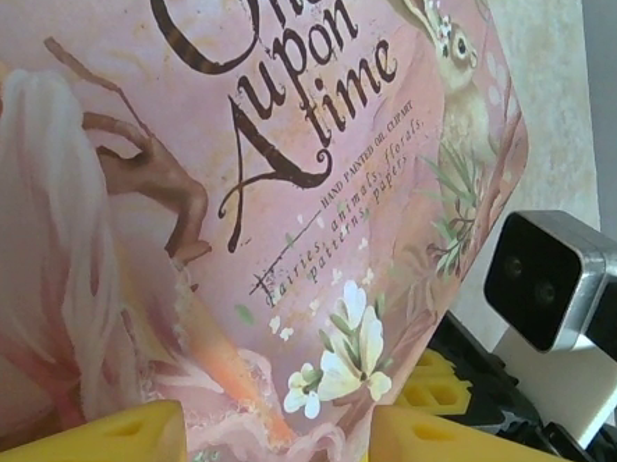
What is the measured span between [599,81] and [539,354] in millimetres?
489

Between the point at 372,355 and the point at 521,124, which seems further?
the point at 521,124

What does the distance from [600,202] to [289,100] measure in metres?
0.611

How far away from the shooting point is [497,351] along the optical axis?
0.234 meters

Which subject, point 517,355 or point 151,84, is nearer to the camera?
point 151,84

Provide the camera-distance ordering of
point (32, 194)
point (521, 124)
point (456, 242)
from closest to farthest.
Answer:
point (32, 194)
point (456, 242)
point (521, 124)

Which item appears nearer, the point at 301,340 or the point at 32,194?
the point at 32,194

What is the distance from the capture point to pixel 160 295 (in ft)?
0.308

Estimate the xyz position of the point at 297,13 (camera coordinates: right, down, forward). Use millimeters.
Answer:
(-2, -47, 119)

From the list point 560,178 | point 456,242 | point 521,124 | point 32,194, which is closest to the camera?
point 32,194

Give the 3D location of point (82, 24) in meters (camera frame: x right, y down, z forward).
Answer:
(-0.035, -0.032, 0.082)

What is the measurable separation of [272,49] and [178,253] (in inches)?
1.88

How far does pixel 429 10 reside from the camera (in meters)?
0.157

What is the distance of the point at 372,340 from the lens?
0.461 ft

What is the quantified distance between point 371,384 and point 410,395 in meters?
0.054

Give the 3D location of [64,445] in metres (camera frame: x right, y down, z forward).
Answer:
(-0.033, 0.029, 0.072)

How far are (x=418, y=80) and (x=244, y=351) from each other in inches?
3.58

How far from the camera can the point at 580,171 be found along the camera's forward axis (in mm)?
533

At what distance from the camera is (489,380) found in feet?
0.675

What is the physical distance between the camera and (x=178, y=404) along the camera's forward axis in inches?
3.53

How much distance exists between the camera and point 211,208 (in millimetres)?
102

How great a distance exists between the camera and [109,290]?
0.086 m
